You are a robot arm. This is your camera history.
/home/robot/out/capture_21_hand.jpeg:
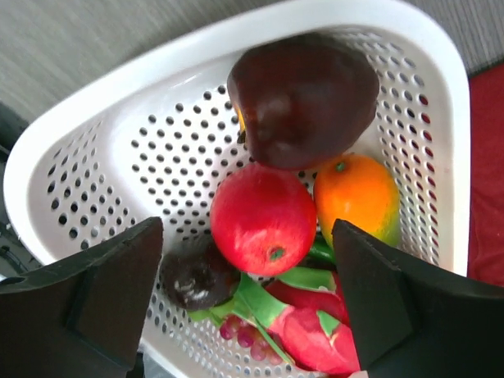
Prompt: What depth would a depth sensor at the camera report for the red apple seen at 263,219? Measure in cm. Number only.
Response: 20.8

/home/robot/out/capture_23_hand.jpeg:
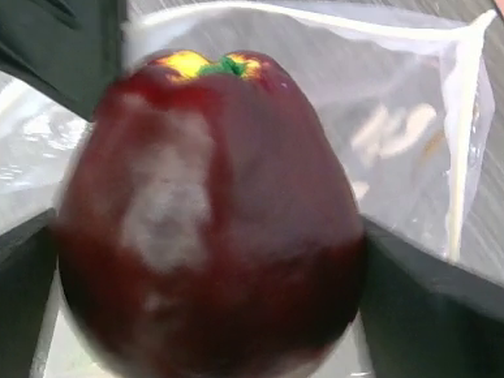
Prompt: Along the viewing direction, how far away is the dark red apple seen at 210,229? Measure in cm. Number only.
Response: 9.8

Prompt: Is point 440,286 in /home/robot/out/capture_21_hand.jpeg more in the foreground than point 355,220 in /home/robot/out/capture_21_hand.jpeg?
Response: yes

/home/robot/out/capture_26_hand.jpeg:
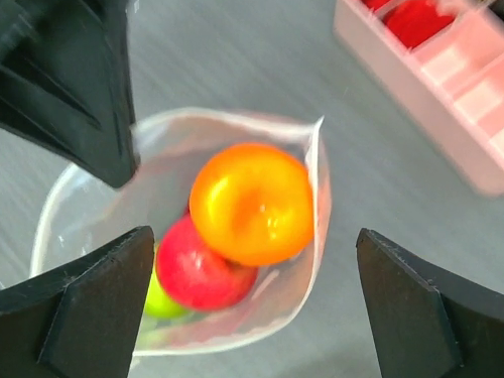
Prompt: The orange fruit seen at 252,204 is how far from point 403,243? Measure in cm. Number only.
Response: 24.5

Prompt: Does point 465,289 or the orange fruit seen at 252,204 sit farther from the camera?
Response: orange fruit seen at 252,204

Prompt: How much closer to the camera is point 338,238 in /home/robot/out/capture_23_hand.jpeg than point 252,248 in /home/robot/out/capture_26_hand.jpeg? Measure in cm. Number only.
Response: 13.3

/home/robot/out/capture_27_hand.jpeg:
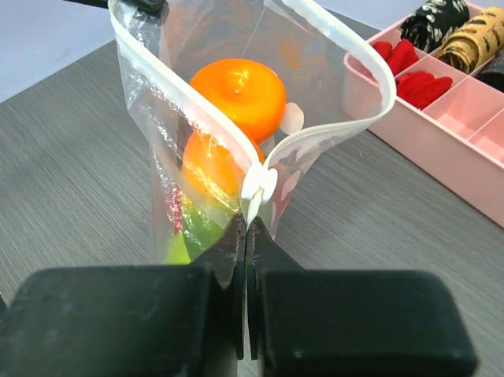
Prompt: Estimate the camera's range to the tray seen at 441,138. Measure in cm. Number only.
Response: 33.7

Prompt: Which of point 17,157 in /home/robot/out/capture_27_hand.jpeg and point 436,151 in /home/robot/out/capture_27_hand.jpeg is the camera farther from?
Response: point 17,157 in /home/robot/out/capture_27_hand.jpeg

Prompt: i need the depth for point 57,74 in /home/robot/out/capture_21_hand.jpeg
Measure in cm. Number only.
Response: 20.4

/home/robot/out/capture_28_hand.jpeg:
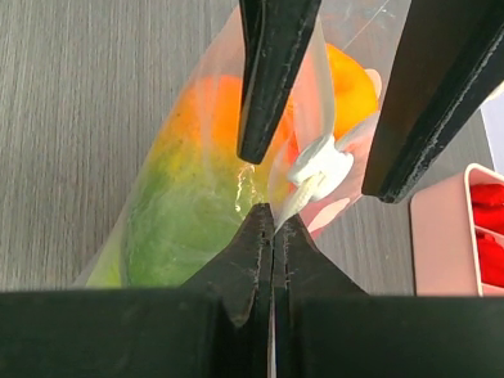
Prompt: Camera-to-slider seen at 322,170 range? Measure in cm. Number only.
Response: 12.4

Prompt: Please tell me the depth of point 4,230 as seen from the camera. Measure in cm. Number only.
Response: 32.2

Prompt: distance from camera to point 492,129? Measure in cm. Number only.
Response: 71.6

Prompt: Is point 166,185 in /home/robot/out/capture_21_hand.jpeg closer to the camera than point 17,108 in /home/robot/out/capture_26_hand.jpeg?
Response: no

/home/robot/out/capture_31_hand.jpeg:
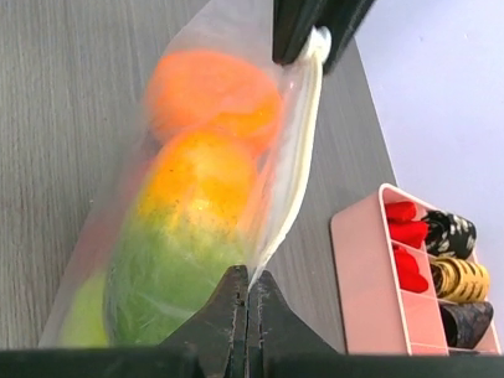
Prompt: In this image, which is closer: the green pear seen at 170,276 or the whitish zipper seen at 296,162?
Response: whitish zipper

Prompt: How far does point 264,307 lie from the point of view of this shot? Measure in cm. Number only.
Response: 10.7

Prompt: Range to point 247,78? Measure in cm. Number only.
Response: 22.9

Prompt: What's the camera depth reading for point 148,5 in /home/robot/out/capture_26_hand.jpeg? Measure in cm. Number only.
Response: 51.4

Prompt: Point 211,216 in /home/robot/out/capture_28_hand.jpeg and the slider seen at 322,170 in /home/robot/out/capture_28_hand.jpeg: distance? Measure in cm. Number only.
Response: 6.2

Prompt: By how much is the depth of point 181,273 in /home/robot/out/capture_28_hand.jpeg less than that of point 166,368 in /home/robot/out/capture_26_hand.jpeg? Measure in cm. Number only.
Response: 21.2

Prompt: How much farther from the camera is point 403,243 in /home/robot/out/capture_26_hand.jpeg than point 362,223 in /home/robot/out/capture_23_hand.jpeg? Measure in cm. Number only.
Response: 28.2

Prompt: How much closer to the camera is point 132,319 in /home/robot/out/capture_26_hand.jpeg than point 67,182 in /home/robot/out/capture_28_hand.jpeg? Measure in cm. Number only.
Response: 22.6

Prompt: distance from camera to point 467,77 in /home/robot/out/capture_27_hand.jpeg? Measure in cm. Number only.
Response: 38.5

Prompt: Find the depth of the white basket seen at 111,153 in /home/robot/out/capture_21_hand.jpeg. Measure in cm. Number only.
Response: 23.3

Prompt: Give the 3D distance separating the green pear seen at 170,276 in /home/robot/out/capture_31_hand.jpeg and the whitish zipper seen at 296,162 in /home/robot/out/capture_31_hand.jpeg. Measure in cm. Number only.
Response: 6.9

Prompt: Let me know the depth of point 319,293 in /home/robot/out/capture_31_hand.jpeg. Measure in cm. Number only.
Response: 53.6

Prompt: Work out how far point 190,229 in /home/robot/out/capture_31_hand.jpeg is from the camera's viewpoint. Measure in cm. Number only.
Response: 18.8

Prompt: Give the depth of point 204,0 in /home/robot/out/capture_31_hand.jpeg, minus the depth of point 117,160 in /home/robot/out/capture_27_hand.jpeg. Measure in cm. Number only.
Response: 15.8

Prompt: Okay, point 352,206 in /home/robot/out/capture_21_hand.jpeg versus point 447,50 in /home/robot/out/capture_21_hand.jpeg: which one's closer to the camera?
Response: point 447,50 in /home/robot/out/capture_21_hand.jpeg

